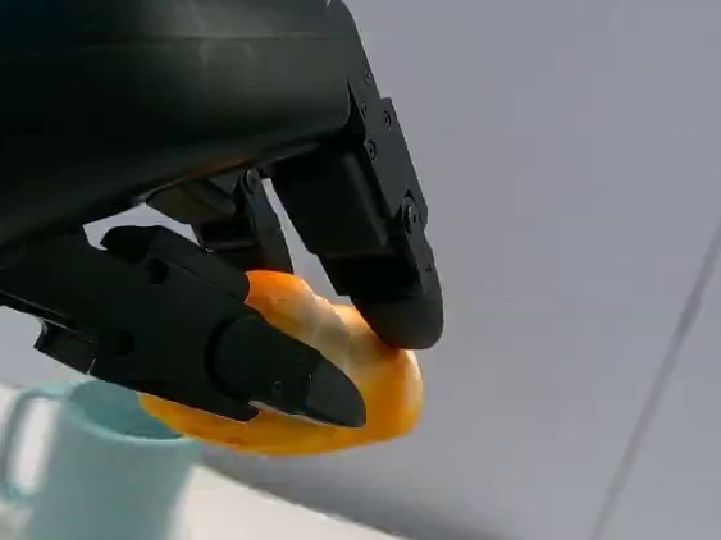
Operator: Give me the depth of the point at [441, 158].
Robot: 40.1 centimeters
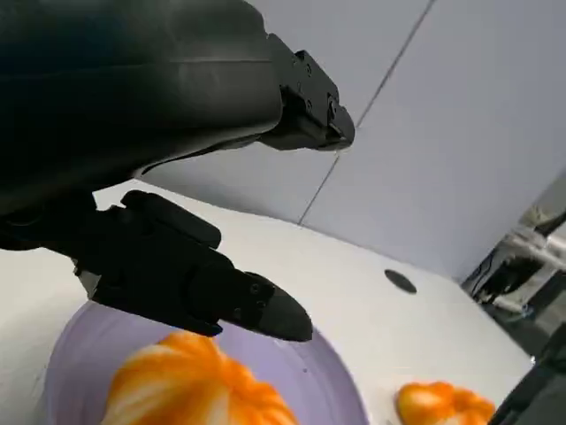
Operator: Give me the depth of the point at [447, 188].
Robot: 48.7 centimeters
